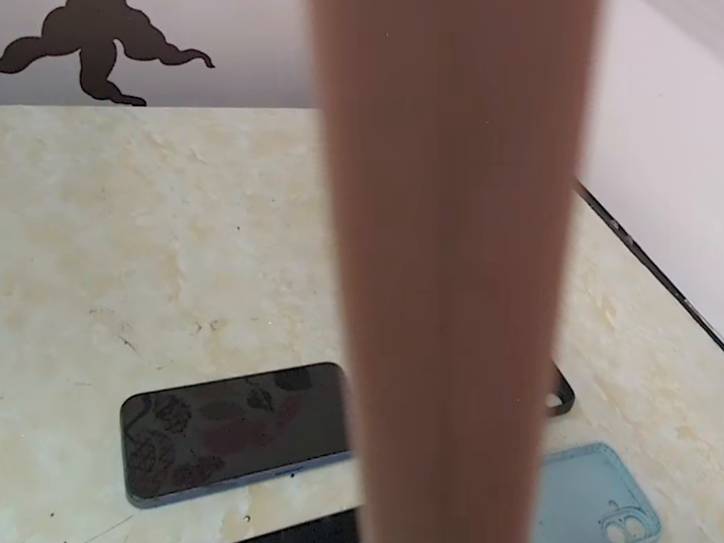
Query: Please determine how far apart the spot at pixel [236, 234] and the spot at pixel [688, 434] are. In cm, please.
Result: 41.0
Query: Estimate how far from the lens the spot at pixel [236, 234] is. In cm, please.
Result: 60.5
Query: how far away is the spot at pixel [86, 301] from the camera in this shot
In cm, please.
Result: 51.9
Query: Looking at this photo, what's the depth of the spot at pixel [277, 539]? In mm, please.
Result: 423
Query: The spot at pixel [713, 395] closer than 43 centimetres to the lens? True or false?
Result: False.
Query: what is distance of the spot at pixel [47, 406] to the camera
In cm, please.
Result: 45.7
